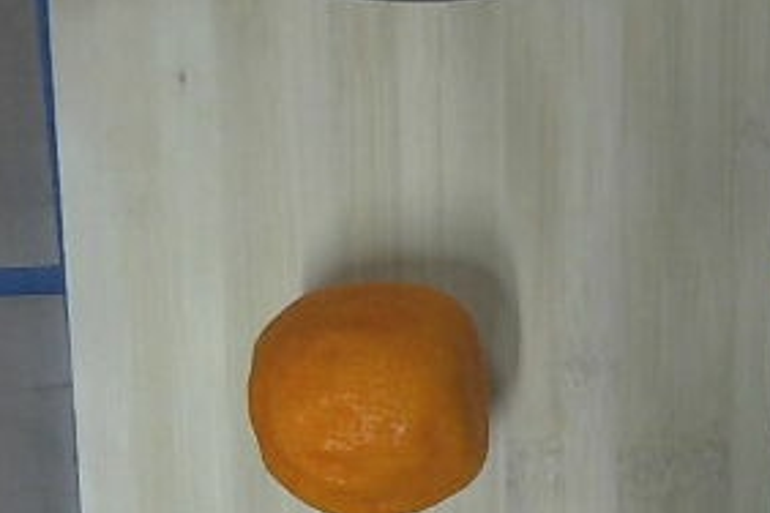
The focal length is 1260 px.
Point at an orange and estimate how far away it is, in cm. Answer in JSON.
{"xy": [369, 369], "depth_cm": 33.9}
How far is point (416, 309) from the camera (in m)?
0.357
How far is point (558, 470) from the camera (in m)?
0.405
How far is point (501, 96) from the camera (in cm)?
38.5
